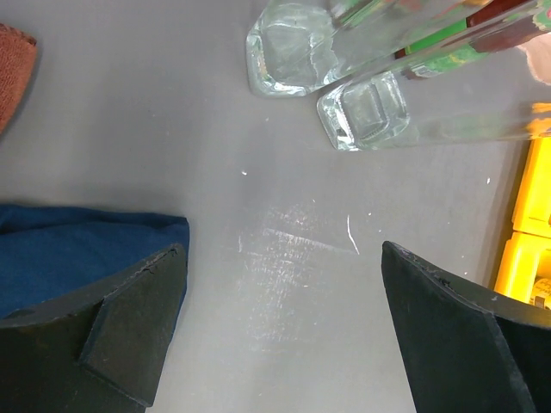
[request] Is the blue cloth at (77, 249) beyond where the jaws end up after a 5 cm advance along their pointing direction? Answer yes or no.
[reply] no
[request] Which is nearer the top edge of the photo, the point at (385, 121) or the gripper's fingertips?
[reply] The point at (385, 121) is closer to the top edge than the gripper's fingertips.
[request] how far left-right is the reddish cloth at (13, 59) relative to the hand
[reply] 16.9 cm left or so.
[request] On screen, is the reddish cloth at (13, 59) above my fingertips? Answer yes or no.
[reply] Yes.
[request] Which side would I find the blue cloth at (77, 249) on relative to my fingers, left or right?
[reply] Left, as far as I can tell.
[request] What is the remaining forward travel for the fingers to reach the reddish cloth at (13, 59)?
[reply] 12.1 cm more.
